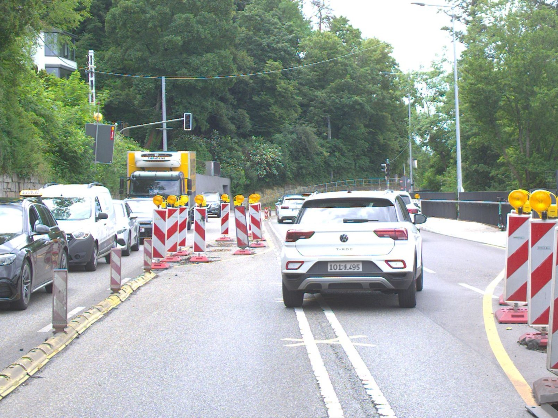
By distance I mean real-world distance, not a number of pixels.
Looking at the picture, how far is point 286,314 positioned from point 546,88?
29.6m

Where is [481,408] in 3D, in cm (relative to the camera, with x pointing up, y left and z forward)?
(-143, -146, 861)

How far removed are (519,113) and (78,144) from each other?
57.4ft

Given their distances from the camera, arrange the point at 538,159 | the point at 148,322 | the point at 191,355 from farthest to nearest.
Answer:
the point at 538,159, the point at 148,322, the point at 191,355

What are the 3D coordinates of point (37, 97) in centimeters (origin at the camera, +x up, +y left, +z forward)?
(408, 885, 4380)

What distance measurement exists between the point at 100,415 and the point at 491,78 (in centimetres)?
3860

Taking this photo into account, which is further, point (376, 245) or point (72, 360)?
point (376, 245)

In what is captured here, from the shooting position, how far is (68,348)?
11801mm

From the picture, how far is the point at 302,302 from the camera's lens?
601 inches

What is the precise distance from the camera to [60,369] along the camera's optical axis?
10658 mm

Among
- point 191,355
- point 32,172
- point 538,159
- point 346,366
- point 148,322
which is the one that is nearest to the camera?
point 346,366

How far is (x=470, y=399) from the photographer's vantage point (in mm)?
8972

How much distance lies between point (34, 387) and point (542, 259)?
6.72 m

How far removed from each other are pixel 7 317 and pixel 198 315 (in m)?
2.40

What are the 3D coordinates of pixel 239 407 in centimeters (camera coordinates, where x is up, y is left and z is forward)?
(-144, 29, 870)

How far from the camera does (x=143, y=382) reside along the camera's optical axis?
983 cm

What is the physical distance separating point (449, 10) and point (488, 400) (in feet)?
208

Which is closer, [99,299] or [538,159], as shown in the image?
[99,299]

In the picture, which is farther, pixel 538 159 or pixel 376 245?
pixel 538 159

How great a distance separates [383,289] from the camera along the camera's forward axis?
14.7m

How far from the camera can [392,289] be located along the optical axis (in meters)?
14.7

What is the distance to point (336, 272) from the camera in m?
14.8

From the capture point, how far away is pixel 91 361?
36.3 ft
